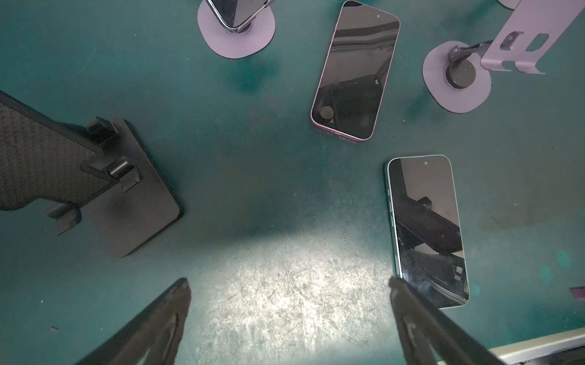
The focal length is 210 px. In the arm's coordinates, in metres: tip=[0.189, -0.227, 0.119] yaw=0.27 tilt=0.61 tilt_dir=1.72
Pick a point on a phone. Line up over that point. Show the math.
Phone: pixel (429, 256)
Going straight down, the gripper lands at: (277, 246)
Offset right in the picture ~ 0.157 m
Offset up in the picture ~ -0.011 m
Picture right, in the arm's axes = (cos(yaw), sin(yaw)) = (cos(0.27), sin(0.27)) = (0.964, 0.267)
Picture up, in the arm's axes = (-sin(yaw), cos(yaw)) = (-0.267, 0.964)
Move = offset right * picture right + offset up * picture up = 0.157 * (0.964, 0.267) + (-0.011) * (-0.267, 0.964) = (0.154, 0.031) m
Target = tip + move = (0.189, -0.227) + (0.154, 0.031) = (0.343, -0.196) m
Distance to move = sqrt(0.154**2 + 0.031**2) = 0.157 m
Already lined up (within 0.02 m)? 0.157 >= 0.02, so no
